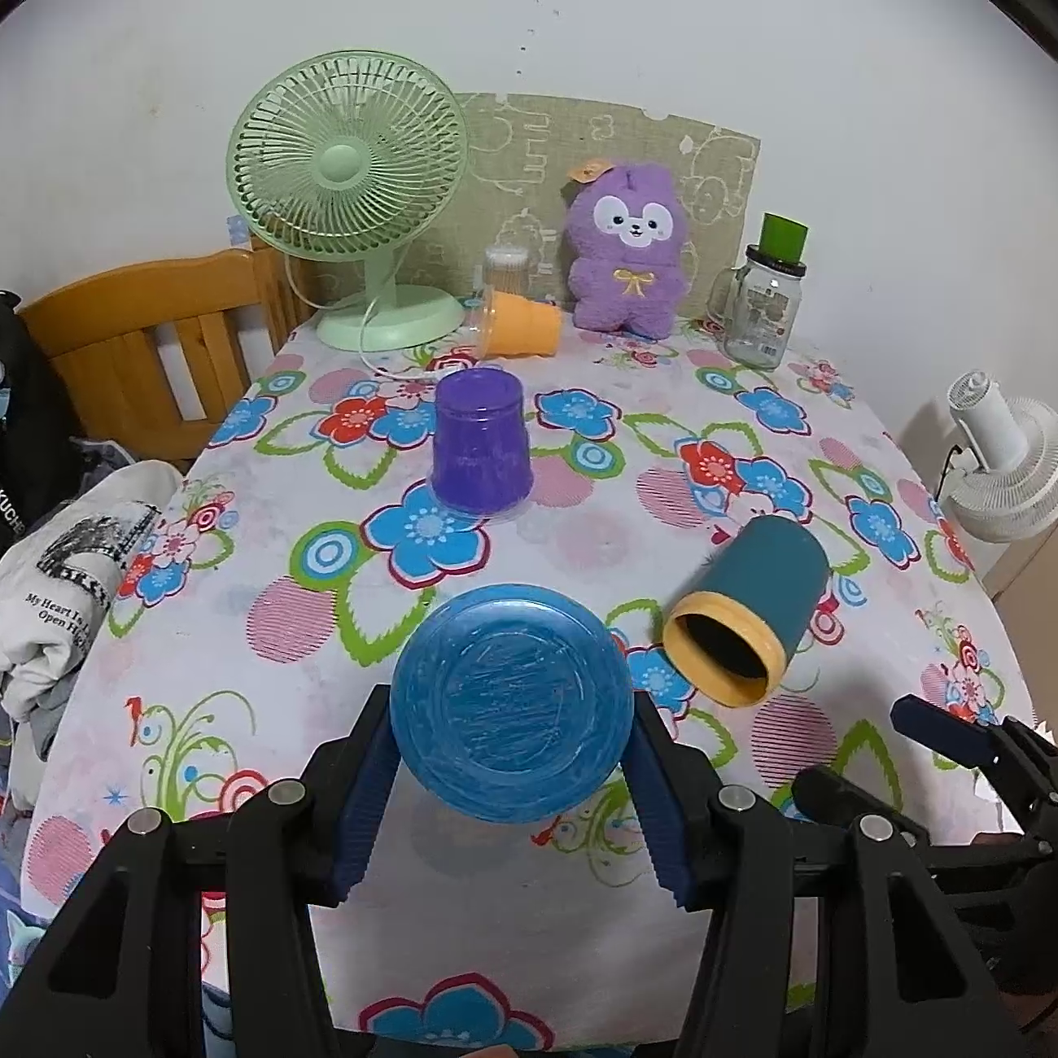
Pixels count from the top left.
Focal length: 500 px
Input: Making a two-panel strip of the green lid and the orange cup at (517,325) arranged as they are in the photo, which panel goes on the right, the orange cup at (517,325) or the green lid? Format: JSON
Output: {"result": "the green lid"}
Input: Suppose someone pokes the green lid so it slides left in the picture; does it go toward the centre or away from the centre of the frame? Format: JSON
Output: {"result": "toward the centre"}
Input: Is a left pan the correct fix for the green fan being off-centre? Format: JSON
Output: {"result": "yes"}
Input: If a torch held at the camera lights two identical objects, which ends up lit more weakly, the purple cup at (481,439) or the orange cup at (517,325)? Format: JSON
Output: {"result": "the orange cup"}
